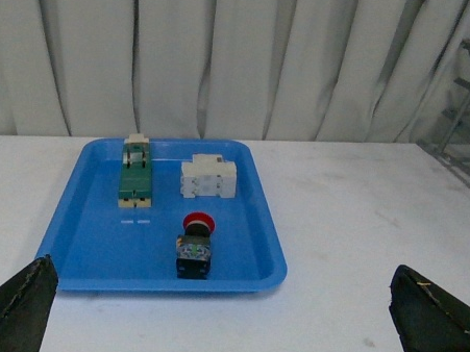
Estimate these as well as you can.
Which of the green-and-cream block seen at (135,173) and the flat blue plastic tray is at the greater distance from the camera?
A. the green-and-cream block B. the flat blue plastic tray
A

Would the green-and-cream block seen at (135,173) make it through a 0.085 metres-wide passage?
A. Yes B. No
A

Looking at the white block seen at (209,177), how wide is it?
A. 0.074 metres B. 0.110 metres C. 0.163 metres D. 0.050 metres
A

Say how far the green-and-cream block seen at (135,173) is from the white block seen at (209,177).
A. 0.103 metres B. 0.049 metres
A

